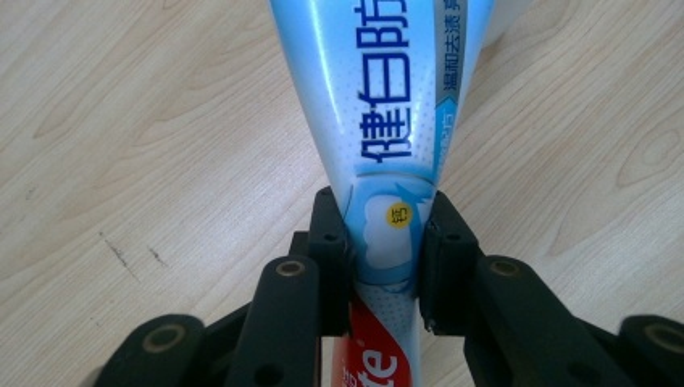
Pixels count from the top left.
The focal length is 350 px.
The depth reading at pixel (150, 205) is 230 mm.
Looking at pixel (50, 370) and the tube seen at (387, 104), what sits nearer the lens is the tube seen at (387, 104).
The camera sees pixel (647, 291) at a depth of 205 mm.
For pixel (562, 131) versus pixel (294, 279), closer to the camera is pixel (294, 279).
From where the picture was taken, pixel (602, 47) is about 206 mm away.
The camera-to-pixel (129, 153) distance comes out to 232 mm.
